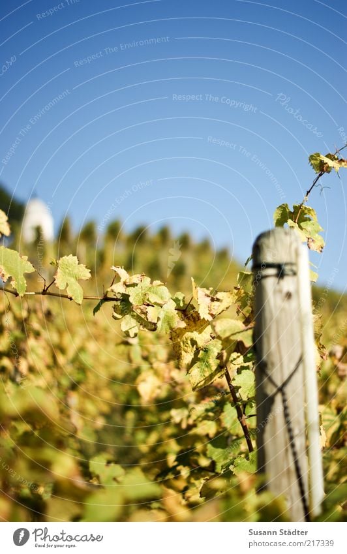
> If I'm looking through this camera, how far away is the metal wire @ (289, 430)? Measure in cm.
125.9 centimetres
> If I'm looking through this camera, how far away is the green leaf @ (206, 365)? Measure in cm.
147.7 centimetres
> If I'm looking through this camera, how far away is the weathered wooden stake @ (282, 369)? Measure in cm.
126.4 centimetres
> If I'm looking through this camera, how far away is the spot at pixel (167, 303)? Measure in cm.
157.7 centimetres
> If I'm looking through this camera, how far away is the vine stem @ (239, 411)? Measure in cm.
158.0 centimetres
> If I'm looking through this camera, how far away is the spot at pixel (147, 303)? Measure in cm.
163.3 centimetres
